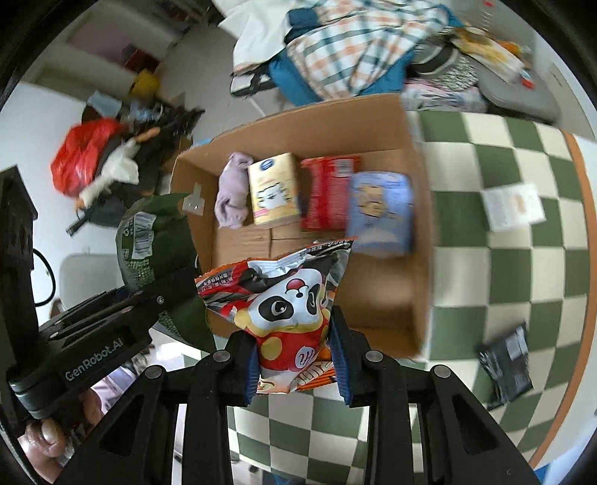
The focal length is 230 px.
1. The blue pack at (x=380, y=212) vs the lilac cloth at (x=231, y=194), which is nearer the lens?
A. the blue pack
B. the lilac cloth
A
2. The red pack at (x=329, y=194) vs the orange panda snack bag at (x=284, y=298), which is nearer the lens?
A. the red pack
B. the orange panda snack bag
B
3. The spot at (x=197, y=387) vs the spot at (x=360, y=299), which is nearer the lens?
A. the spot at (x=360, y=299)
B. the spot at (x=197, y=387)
B
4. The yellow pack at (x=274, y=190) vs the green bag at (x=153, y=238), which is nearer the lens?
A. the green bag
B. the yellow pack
A
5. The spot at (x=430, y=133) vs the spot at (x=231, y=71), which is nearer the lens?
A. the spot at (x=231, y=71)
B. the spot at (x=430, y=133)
B
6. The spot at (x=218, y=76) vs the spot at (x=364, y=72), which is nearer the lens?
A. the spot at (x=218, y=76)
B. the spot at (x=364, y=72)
B
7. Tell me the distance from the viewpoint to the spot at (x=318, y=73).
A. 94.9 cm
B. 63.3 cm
B
